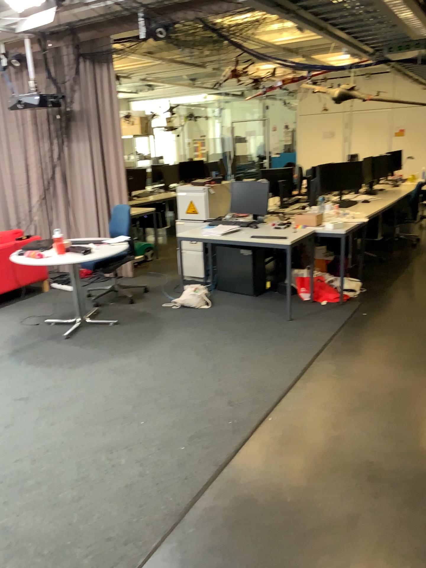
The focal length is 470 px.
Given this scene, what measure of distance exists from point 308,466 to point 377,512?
390 mm

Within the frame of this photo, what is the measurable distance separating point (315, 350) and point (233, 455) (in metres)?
1.38

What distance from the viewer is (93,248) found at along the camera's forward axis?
4227 mm

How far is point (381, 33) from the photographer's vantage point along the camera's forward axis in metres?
2.86

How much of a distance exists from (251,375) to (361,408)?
79 centimetres

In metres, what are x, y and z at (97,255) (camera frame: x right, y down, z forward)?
(-0.96, -0.19, 3.98)

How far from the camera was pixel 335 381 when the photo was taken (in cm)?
312

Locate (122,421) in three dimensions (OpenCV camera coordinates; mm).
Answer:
(-533, 851, 2797)

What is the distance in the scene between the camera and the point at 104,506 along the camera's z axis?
215 centimetres

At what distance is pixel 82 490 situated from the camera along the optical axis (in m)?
2.25

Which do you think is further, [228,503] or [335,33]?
[335,33]

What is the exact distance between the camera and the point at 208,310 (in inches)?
179

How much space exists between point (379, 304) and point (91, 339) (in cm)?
267

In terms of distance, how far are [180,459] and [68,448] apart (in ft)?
2.06

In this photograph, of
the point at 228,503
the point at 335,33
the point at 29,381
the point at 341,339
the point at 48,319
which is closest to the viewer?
the point at 228,503

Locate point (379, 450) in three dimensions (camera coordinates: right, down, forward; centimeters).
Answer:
(86, 89, 242)

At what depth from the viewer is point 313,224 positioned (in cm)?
470

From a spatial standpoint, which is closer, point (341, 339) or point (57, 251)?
point (341, 339)

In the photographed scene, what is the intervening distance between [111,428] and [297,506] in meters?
1.17

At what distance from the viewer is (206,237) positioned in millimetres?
4469

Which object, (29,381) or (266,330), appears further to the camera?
(266,330)

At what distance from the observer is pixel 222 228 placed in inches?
185

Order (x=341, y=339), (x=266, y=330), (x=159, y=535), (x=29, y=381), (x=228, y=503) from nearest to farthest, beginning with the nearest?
(x=159, y=535) → (x=228, y=503) → (x=29, y=381) → (x=341, y=339) → (x=266, y=330)
